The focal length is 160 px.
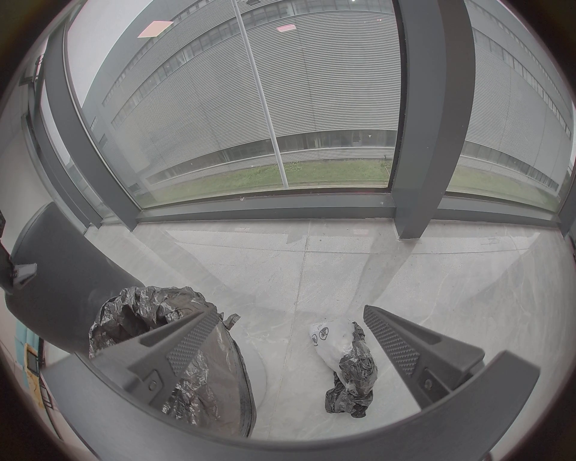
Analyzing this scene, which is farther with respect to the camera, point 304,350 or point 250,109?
point 250,109

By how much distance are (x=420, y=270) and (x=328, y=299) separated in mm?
241

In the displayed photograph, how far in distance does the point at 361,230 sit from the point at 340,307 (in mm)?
219

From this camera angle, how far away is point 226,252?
0.48 meters

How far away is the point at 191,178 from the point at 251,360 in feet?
2.17

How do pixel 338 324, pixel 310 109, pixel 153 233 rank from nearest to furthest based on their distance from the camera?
pixel 338 324, pixel 310 109, pixel 153 233

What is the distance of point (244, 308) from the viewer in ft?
1.14

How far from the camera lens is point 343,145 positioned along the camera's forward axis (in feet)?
1.24

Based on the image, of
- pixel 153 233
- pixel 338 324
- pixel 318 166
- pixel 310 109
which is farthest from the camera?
pixel 153 233

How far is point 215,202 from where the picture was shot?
60.7cm

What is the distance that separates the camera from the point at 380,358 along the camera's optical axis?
0.722ft

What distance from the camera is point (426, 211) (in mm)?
281

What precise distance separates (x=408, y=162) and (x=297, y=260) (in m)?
0.37

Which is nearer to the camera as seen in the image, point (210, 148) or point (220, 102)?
point (220, 102)

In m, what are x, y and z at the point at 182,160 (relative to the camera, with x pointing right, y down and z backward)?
(-0.411, -0.276, -0.505)

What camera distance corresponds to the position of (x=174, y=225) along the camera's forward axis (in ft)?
2.19

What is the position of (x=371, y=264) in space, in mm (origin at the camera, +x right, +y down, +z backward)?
(204, 82, -347)

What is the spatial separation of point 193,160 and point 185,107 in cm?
19.7

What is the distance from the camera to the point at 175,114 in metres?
0.36

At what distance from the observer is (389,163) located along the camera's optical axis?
374mm

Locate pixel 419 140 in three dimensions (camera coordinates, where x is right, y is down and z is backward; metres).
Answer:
(0.268, -0.185, -0.229)

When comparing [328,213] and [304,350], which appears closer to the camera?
[304,350]

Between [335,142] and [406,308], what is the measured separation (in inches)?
17.31
